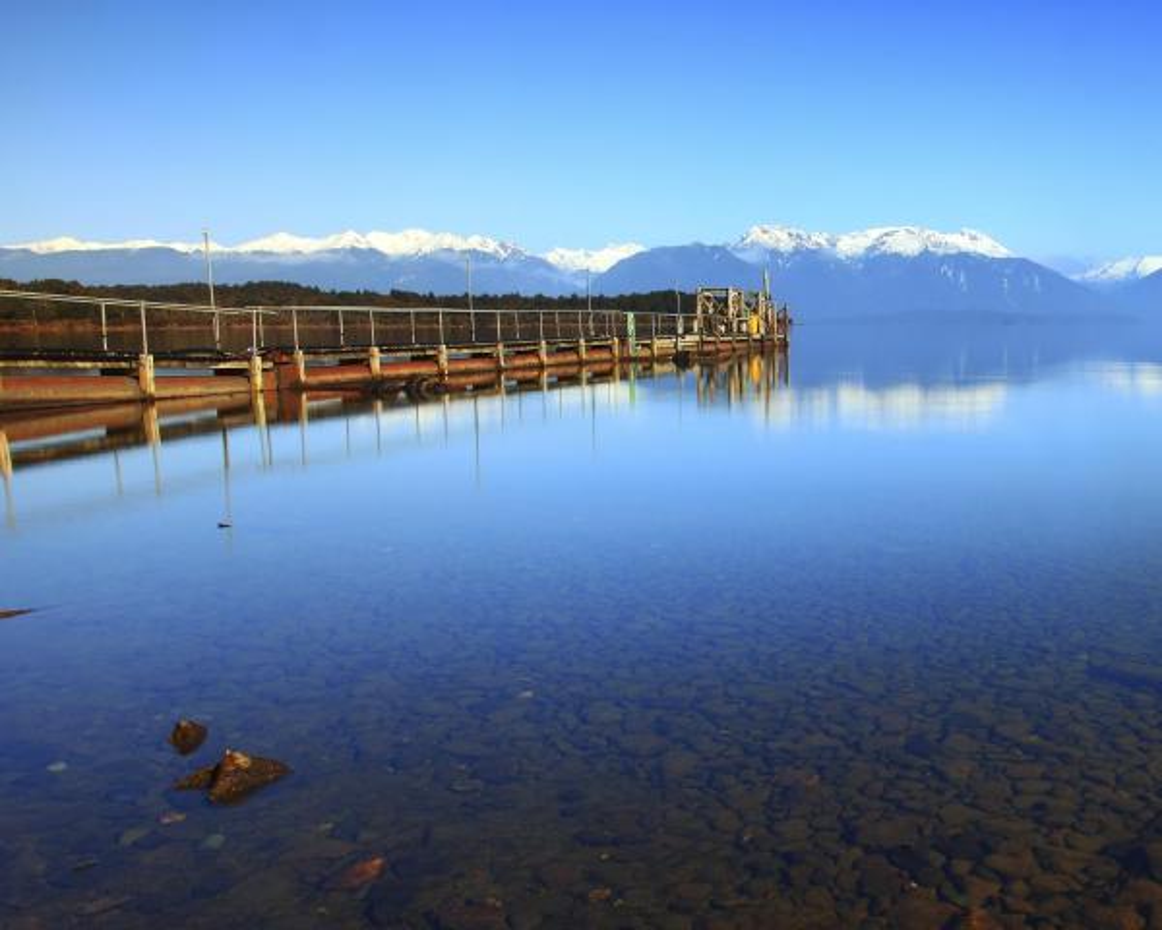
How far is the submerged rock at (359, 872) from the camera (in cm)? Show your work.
Endpoints: (338, 885), (386, 862)
Physical size ≈ 32.8 cm
Size in pixels = √((386 − 338)² + (885 − 862)²) = 53 px
Focal length ≈ 1070 px
Depth = focal length × physical size ÷ size in pixels = 1070 × 32.8 ÷ 53 = 662.2 cm
